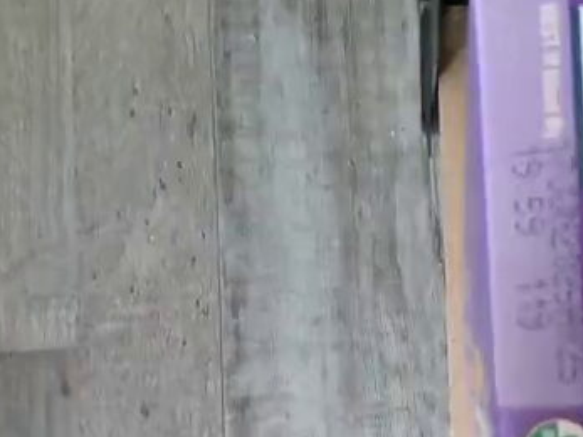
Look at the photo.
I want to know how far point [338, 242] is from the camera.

Around 408 mm

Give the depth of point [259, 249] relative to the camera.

Around 411 mm

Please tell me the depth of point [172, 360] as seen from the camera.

Around 411 mm

